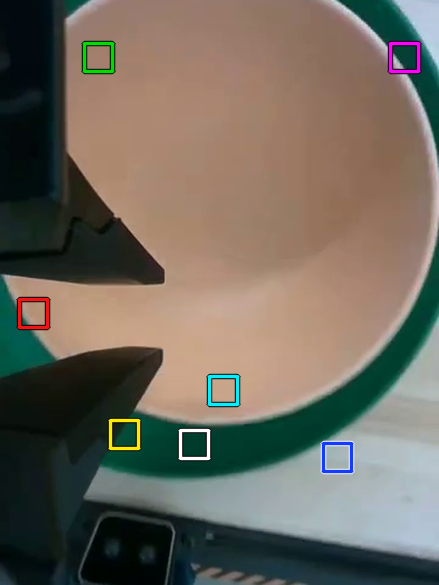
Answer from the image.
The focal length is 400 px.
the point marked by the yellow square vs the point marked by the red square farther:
the point marked by the yellow square
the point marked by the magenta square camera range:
181 mm
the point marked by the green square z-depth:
151 mm
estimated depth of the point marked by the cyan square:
168 mm
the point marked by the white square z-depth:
207 mm
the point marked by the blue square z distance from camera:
244 mm
